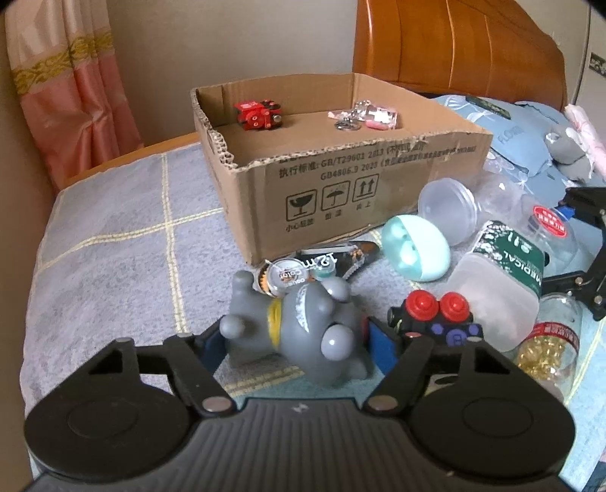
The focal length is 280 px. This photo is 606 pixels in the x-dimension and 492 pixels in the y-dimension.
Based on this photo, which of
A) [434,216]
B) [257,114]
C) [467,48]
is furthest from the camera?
[467,48]

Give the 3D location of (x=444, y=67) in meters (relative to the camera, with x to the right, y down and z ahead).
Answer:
(0.500, -0.650, 0.727)

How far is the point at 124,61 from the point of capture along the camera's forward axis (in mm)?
549

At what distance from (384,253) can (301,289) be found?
9.8cm

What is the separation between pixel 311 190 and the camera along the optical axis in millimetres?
163

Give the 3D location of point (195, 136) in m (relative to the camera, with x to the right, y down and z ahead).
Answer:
(-0.144, -0.163, 0.347)

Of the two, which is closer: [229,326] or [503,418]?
[503,418]

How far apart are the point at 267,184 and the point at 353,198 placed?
0.215 feet

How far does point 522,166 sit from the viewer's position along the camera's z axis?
544 mm

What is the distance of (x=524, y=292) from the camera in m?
0.127

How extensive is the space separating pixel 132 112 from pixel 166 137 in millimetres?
149

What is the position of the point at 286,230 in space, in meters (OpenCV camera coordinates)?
(-0.009, -0.015, 0.176)

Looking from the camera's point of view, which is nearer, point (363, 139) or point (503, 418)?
point (503, 418)

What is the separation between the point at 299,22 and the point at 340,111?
1.902 feet

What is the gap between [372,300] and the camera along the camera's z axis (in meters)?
0.176

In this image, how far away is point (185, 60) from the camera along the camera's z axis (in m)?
0.635

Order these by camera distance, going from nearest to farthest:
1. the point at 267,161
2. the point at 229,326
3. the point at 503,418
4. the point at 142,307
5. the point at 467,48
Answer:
the point at 503,418 → the point at 229,326 → the point at 267,161 → the point at 142,307 → the point at 467,48

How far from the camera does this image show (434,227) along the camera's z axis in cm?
19.6

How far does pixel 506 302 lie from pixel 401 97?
0.289 m

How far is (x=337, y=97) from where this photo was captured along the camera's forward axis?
37.9cm

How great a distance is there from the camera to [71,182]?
27.9 cm

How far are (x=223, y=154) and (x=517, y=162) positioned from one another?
0.761m

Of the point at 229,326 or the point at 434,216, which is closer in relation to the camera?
the point at 229,326
